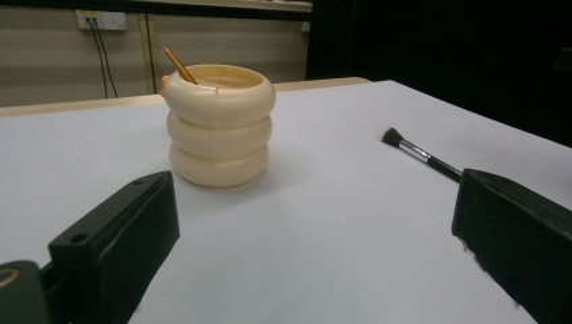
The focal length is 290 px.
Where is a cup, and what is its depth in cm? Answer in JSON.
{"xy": [220, 124], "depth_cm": 24.7}
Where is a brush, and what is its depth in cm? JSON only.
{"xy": [421, 154], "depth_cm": 38.6}
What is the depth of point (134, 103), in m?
0.492
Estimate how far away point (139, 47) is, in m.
1.357
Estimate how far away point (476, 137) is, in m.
0.480
